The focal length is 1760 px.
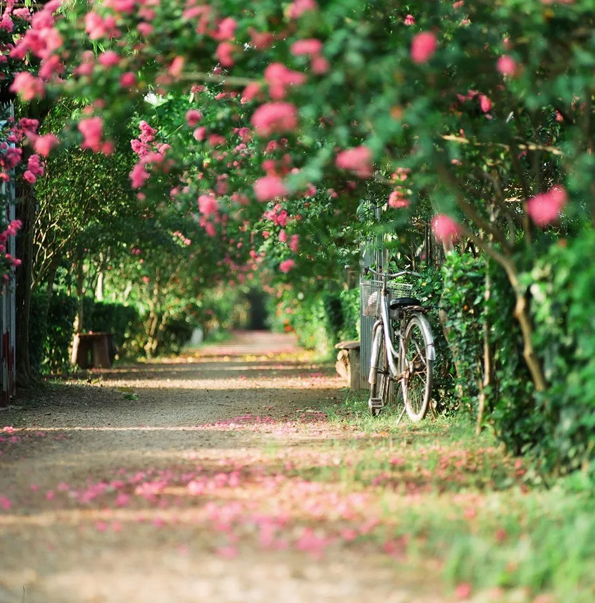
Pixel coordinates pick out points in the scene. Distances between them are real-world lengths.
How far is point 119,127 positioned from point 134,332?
22.5 meters

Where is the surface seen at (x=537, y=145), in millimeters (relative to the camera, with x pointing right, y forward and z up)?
(1515, 11094, 987)

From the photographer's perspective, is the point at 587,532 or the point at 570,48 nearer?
the point at 587,532

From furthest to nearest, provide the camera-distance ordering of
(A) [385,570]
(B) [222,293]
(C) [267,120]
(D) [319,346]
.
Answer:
1. (B) [222,293]
2. (D) [319,346]
3. (C) [267,120]
4. (A) [385,570]

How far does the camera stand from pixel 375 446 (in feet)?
43.5

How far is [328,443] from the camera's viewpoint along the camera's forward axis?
13781 millimetres

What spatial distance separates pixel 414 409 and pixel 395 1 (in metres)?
5.24

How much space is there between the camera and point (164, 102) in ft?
80.9

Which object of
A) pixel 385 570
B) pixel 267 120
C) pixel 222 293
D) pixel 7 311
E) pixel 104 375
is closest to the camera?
pixel 385 570

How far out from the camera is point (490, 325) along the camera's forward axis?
502 inches

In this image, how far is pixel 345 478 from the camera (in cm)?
1053

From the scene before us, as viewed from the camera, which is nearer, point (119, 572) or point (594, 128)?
point (119, 572)

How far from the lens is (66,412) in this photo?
65.0ft

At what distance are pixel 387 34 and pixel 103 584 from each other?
4881 millimetres

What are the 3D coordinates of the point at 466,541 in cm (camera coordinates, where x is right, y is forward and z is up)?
(71, 737, -101)

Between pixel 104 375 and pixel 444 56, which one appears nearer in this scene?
pixel 444 56

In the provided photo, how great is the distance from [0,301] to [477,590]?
586 inches

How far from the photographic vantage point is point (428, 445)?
13.0 m

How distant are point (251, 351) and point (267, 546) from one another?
1956 inches

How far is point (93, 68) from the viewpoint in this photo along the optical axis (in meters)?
10.5

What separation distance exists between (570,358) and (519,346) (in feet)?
5.19

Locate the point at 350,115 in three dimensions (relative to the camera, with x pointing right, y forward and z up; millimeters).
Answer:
(291, 9633, 1022)

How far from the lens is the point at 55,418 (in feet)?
60.8
